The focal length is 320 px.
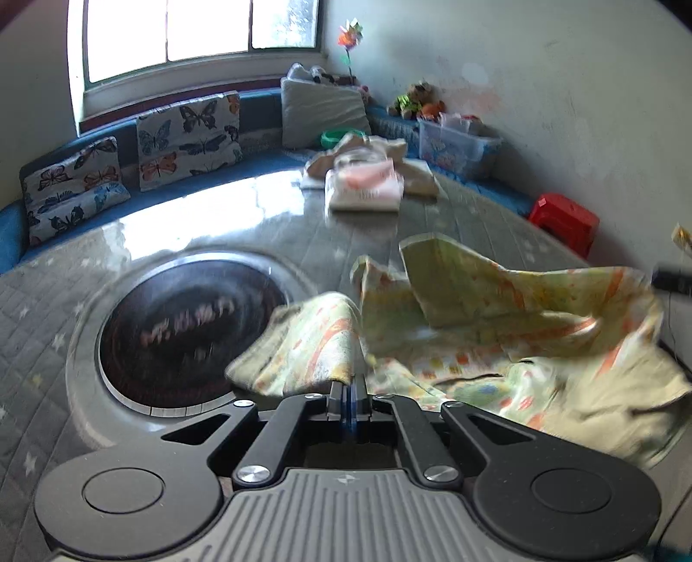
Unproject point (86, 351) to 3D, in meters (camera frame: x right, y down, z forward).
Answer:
(-0.298, 0.054, 0.273)

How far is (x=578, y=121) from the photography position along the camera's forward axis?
3.550ft

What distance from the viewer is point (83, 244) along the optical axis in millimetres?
425

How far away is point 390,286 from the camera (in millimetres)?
329

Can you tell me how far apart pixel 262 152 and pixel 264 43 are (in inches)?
54.57

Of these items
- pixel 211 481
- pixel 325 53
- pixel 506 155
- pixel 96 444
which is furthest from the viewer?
pixel 325 53

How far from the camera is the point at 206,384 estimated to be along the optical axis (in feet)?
0.886

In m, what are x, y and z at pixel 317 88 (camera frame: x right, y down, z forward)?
(-0.197, -1.394, 1.734)

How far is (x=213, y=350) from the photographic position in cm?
30.0

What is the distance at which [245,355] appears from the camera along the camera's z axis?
0.293m

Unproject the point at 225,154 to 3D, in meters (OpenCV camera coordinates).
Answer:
(-0.683, -0.834, 1.559)

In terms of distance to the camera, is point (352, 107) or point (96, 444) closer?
point (96, 444)

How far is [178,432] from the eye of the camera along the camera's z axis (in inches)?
2.89

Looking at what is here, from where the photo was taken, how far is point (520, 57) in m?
1.135

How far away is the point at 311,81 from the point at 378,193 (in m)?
1.853

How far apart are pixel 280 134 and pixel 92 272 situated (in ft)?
5.770

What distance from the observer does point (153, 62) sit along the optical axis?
160.4 centimetres

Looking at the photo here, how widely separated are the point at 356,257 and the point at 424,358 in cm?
18.4

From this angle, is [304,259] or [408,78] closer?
[304,259]

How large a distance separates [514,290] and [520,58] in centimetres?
171.9

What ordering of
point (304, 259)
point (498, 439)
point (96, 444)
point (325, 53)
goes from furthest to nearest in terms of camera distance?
1. point (325, 53)
2. point (304, 259)
3. point (96, 444)
4. point (498, 439)

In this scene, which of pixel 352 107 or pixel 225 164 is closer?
pixel 225 164

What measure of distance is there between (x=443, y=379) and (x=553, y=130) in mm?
1659
